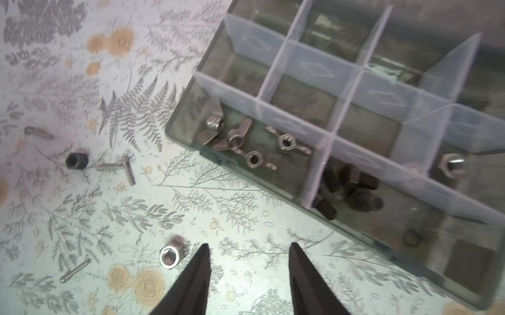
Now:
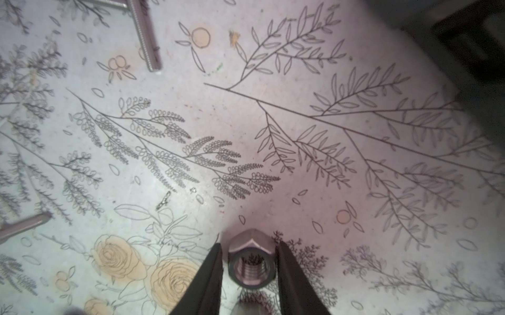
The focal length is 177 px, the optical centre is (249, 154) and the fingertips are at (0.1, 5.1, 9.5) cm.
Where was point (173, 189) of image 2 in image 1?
[142, 232]
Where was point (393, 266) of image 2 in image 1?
[242, 244]
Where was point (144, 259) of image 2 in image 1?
[131, 273]
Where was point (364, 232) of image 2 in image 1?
[224, 230]
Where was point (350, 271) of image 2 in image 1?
[224, 252]
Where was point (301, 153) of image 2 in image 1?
[190, 202]
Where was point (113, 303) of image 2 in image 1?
[116, 307]
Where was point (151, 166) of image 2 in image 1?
[133, 223]
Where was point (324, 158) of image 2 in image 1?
[199, 201]
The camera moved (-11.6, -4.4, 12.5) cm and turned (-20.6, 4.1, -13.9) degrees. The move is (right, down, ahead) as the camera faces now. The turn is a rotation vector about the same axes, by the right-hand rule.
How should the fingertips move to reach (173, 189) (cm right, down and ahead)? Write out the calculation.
Match in image 1: (142, 232)
Lens distortion: small, but non-square pixels can throw off triangulation
Depth ~ 9.6 cm
Right of the camera ~ -4.1 cm
Down from the camera ~ 1.7 cm
Offset = (right, down, depth) - fingertips = (-4.1, 1.7, 9.6) - (0.1, 5.1, 9.5) = (-4.2, -3.4, 0.1) cm
Between the fingers? no
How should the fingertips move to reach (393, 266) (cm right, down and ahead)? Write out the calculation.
Match in image 1: (242, 244)
Lens distortion: small
With the camera's turn undone = (242, 244) rotated by (20.6, -4.1, 13.9) degrees = (218, 169)
Parallax in x = 218 - 393 = -175 px
Pixels from centre = 218 - 249 = -31 px
Depth = (focal length * move right - pixels from centre * move ahead) / parallax = (177 * (-11.6) - (-31) * 12.5) / (-175) = (-2053.2 - (-387.5)) / (-175) = -1665.7 / (-175) = 9.5 cm
Right of the camera ~ 7.7 cm
Down from the camera ~ 5.6 cm
Offset = (right, down, depth) - fingertips = (7.7, 5.6, 9.5) - (0.1, 5.1, 9.5) = (7.6, 0.5, 0.0) cm
Between the fingers? no
